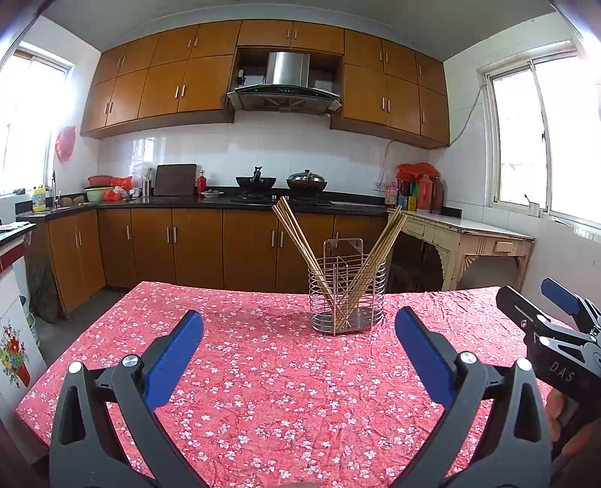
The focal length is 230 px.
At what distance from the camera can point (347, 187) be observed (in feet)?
6.870

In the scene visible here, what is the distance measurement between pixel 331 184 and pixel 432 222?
1192 mm

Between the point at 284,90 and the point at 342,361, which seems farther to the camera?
the point at 284,90

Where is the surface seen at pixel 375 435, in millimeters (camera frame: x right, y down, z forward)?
(87, 223, 190)

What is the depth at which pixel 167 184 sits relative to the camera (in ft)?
5.952

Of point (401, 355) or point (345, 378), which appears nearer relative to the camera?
point (345, 378)

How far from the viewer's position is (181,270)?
153.1 cm

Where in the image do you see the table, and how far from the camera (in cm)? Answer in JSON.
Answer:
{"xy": [263, 379], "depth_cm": 28.2}

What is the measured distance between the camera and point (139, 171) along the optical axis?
1748 millimetres

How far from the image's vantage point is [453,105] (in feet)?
5.109

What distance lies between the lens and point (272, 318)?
44.7cm

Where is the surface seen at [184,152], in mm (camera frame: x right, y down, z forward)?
(-1071, -855, 1848)

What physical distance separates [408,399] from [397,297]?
1.162 feet

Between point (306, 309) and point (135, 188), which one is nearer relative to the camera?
point (306, 309)

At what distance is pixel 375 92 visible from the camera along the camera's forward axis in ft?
5.098

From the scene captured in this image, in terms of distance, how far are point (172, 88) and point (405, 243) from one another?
2.217 m

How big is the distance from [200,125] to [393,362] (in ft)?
7.371

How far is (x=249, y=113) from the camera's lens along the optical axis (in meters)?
1.838

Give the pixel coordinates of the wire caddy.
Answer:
(348, 300)
